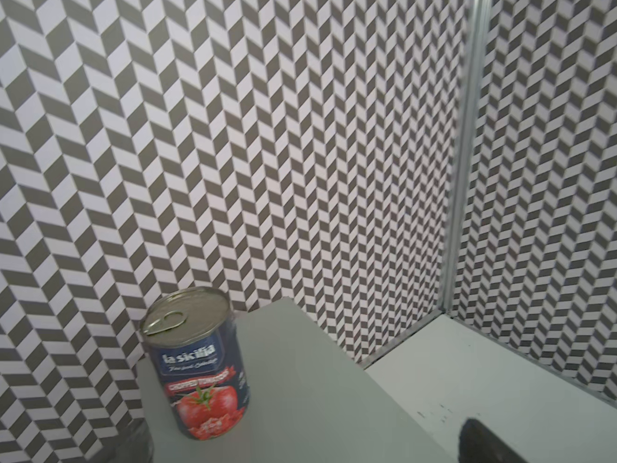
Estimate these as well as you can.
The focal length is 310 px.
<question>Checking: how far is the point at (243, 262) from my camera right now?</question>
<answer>0.535 m</answer>
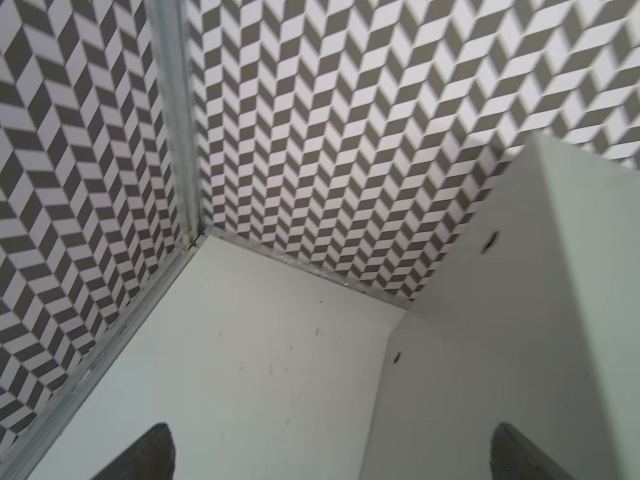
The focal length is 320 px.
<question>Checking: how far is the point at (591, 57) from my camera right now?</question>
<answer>0.321 m</answer>
